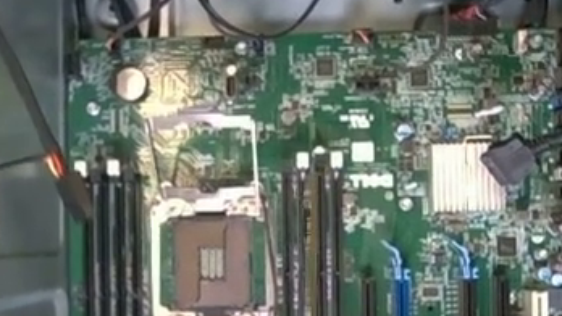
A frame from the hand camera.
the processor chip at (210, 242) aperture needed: 49 mm.
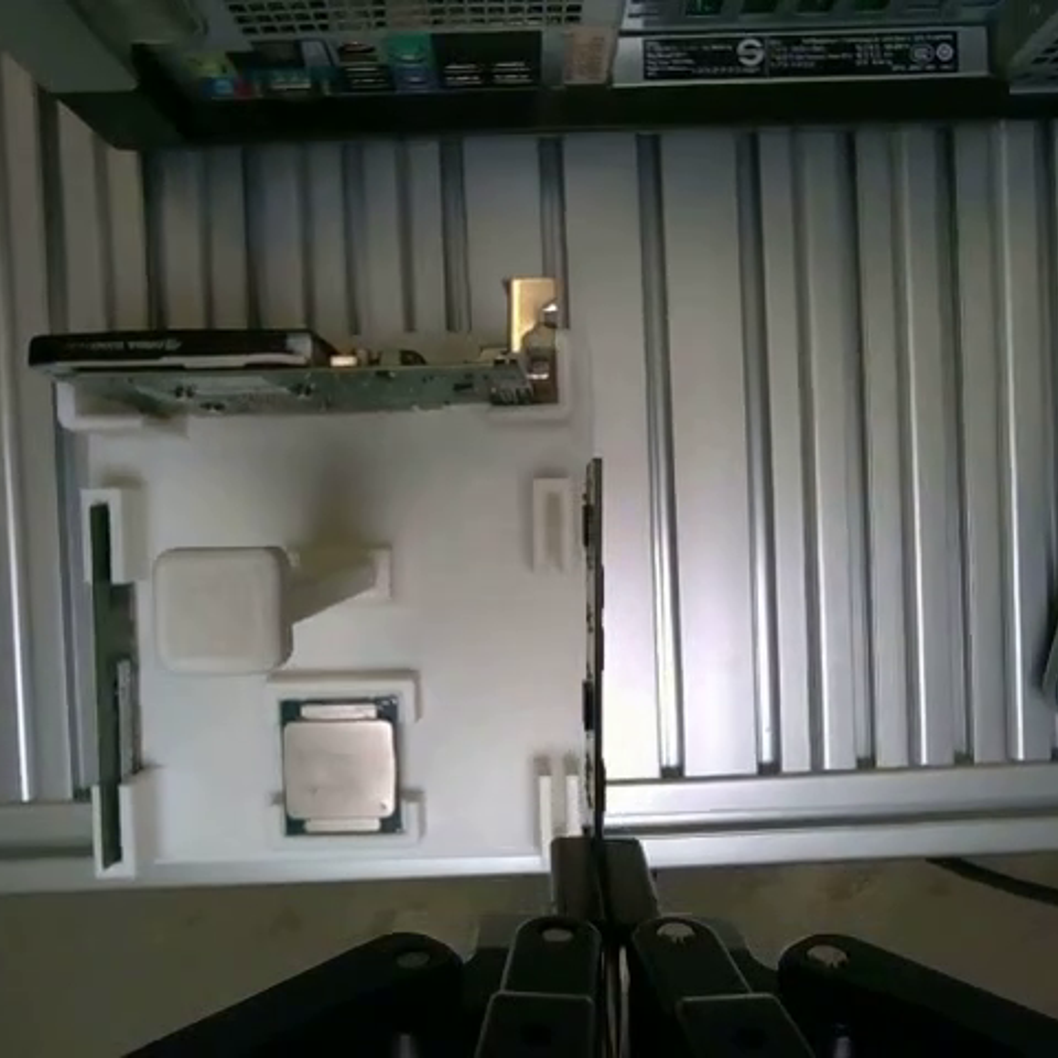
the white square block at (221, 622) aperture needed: 28 mm.
